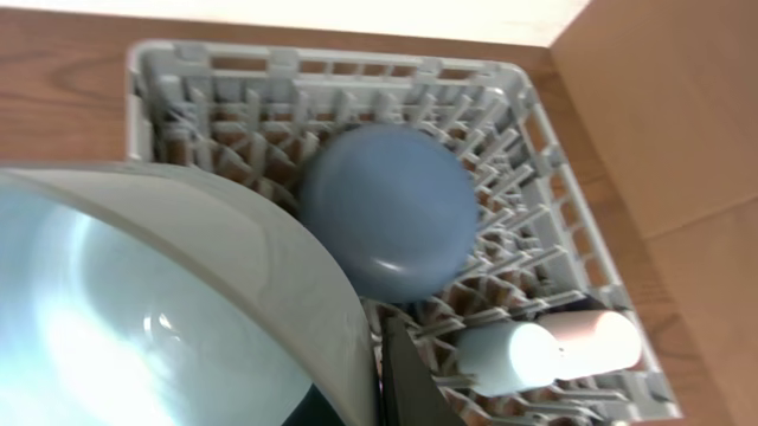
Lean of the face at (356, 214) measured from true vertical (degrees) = 64 degrees
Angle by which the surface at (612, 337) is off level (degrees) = 10 degrees
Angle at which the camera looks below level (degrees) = 59 degrees
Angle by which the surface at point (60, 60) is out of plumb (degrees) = 90 degrees
